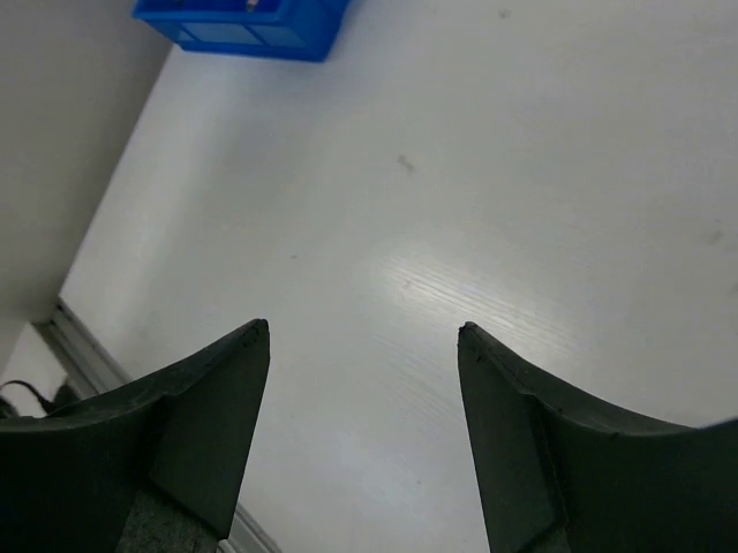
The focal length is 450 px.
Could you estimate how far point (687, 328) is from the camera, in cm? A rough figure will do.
30
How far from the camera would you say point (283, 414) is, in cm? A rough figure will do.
46
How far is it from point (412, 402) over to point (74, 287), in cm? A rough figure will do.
65
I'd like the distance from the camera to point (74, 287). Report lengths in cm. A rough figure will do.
74
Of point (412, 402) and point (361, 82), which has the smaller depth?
point (412, 402)
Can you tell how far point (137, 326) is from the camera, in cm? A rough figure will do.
62
